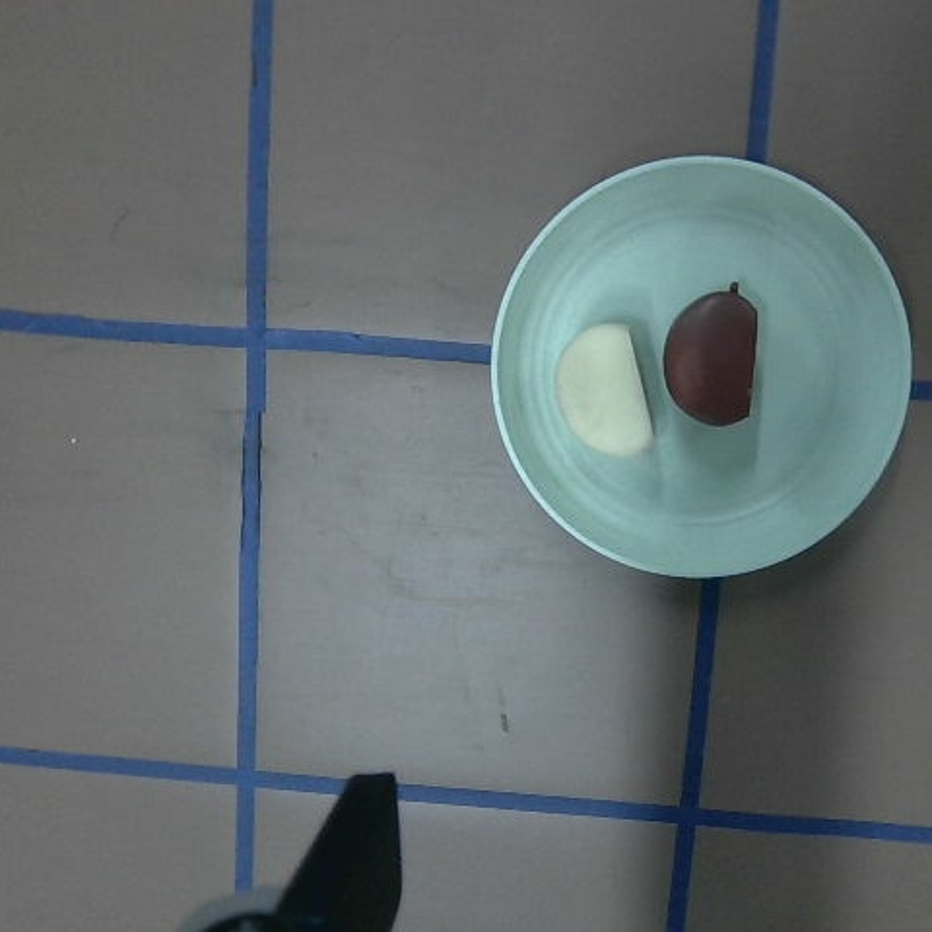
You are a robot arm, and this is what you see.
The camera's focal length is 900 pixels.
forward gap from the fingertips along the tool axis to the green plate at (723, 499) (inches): 11.9
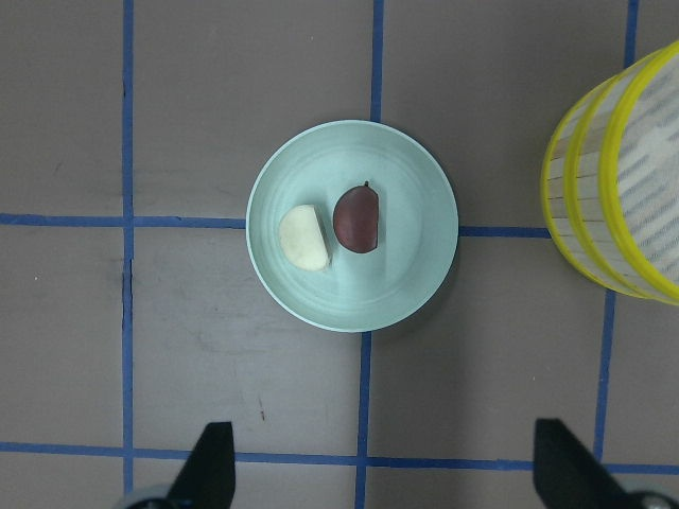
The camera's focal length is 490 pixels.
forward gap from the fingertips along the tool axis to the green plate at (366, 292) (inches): 13.0
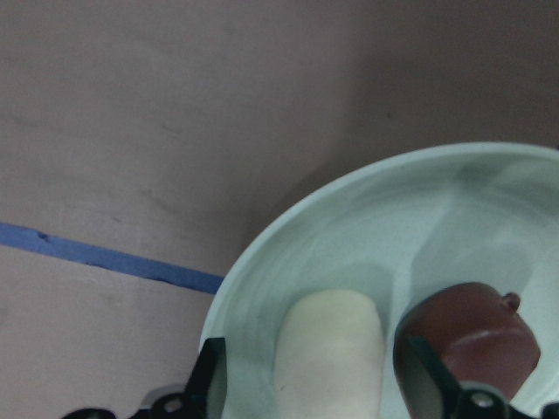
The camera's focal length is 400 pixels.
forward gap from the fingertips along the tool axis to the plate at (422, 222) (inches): 0.3
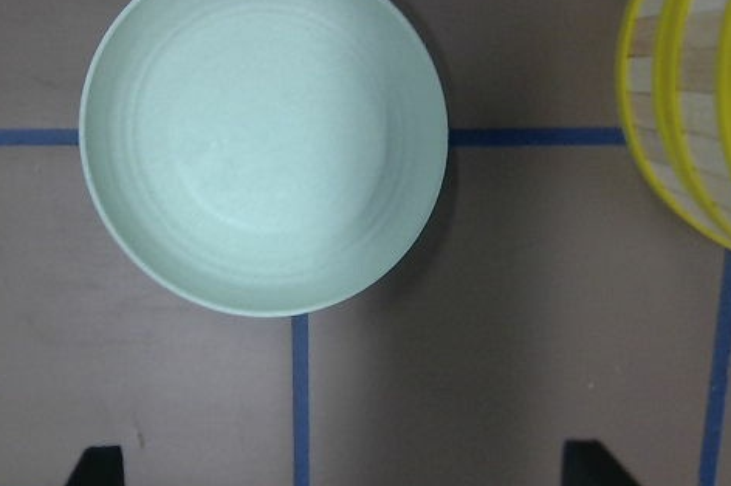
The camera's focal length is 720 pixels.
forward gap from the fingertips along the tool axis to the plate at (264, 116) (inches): 10.1
